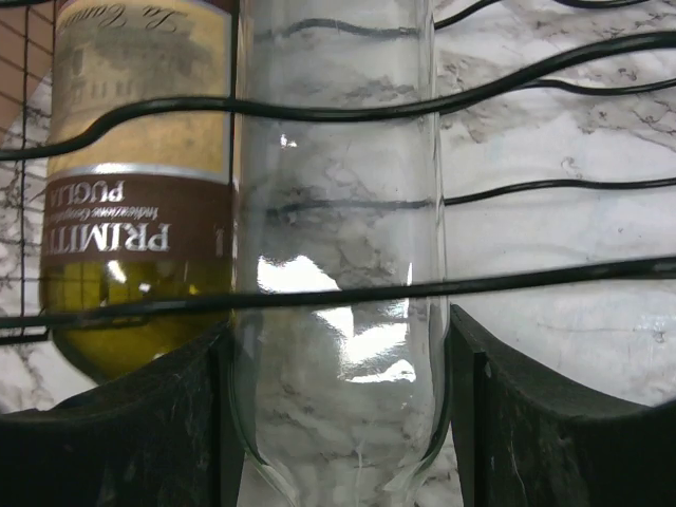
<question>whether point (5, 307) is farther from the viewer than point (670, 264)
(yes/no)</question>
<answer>Yes</answer>
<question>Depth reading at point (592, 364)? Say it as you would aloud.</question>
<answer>One hundred eighty millimetres</answer>
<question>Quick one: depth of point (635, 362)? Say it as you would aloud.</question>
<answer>One hundred seventy-six millimetres</answer>
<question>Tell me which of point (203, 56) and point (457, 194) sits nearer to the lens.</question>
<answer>Point (203, 56)</answer>
